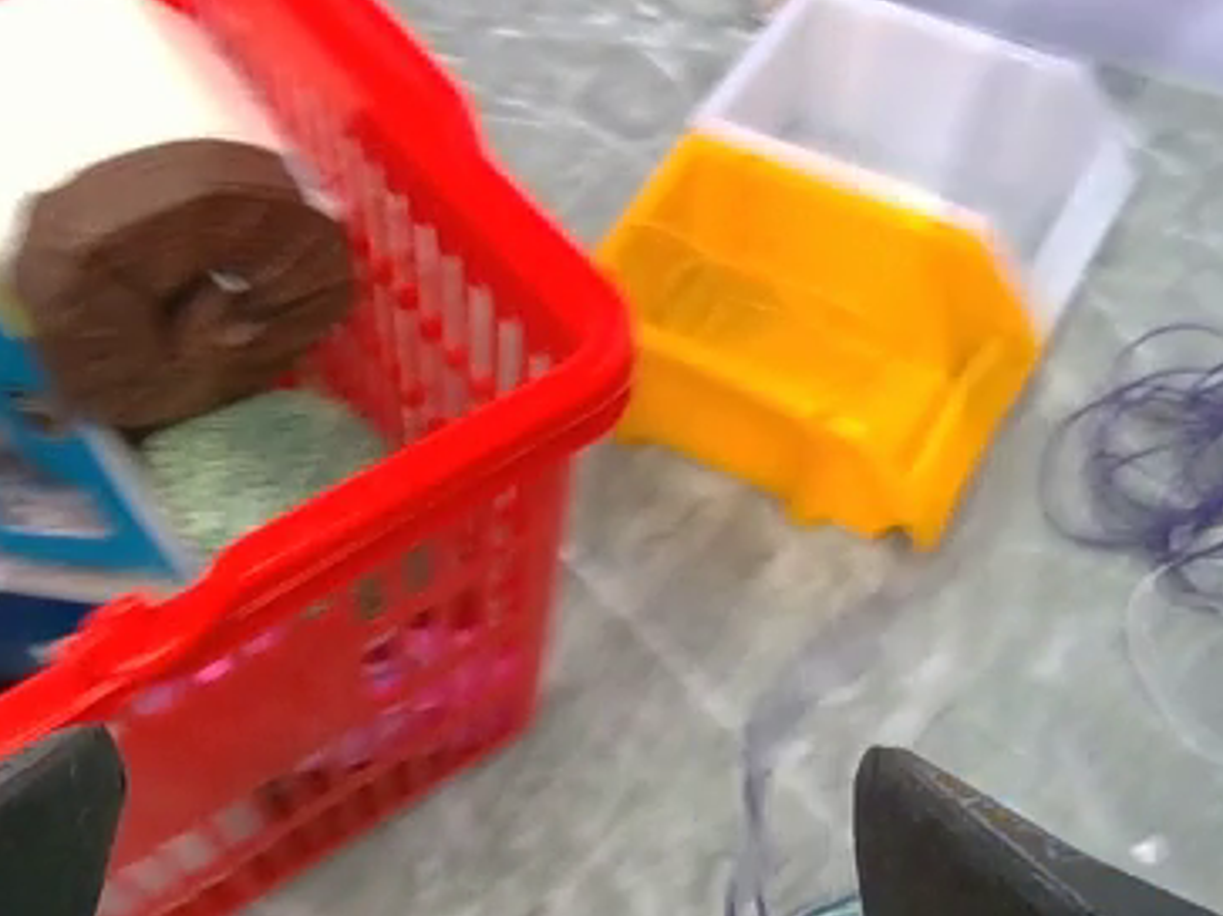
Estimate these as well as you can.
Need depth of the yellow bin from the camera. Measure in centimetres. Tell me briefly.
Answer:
Roughly 61.9cm from the viewpoint.
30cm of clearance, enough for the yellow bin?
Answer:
yep
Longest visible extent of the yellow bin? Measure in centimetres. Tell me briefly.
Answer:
18.2cm end to end.
